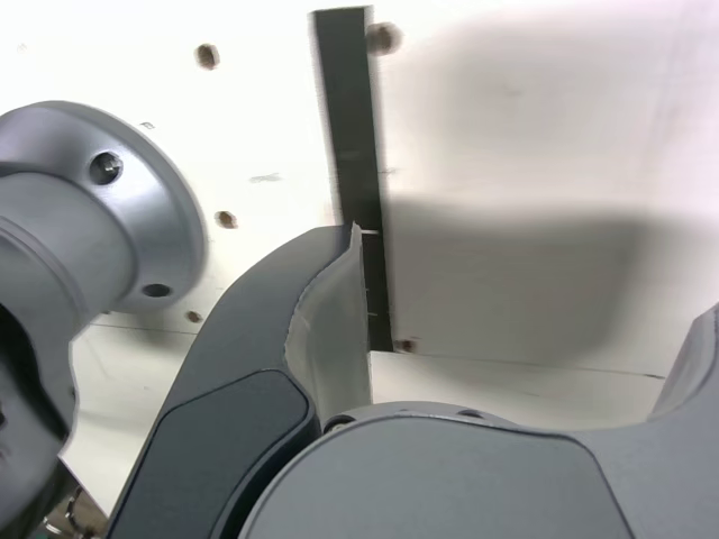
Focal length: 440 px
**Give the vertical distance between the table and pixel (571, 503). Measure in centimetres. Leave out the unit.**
12.5

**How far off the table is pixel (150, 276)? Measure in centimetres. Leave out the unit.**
2.0

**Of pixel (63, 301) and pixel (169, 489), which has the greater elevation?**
pixel (169, 489)

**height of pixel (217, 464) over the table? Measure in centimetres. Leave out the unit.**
12.6

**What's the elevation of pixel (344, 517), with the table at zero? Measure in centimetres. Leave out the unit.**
13.1

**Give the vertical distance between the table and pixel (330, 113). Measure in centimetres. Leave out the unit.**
0.0

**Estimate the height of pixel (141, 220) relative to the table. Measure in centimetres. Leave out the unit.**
1.8

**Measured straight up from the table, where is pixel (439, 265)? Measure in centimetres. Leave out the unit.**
0.0

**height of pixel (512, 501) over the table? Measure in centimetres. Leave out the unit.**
12.6

